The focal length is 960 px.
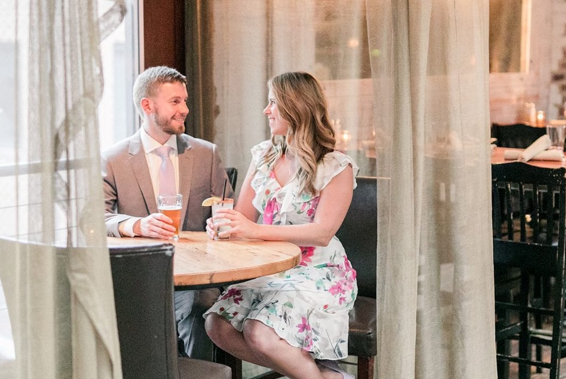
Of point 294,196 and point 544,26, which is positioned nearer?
point 294,196

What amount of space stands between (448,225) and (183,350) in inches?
50.1

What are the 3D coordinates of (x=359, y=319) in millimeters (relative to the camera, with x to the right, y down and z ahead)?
(265, 450, 3294)

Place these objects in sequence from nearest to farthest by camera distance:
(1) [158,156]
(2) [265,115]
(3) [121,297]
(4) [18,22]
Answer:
1. (4) [18,22]
2. (3) [121,297]
3. (1) [158,156]
4. (2) [265,115]

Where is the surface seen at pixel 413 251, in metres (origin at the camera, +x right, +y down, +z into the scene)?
(0.39, 0.18, 2.84)

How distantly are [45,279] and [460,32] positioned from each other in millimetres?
1527

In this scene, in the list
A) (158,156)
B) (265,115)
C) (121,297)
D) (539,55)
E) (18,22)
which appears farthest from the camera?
(539,55)

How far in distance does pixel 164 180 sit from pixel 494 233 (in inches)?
52.7

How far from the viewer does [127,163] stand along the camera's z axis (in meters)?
3.60

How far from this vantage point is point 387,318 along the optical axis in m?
2.85

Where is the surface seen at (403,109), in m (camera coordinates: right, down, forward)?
(0.36, -0.24, 2.82)

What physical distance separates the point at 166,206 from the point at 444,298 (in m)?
0.96

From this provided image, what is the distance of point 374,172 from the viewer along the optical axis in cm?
425

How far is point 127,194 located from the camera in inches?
141

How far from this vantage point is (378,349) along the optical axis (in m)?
2.87

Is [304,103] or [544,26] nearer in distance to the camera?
[304,103]

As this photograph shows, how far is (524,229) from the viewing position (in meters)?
3.74

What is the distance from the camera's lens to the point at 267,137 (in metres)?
4.33

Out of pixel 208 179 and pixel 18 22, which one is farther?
pixel 208 179

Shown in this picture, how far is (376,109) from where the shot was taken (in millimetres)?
2826

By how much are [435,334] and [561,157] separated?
1.34m

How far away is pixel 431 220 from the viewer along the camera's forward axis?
9.72 ft

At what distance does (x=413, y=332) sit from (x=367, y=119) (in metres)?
1.71
